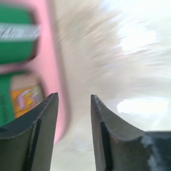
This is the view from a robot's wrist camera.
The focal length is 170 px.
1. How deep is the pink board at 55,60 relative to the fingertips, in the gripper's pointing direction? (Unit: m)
0.136 m
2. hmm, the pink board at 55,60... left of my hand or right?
left
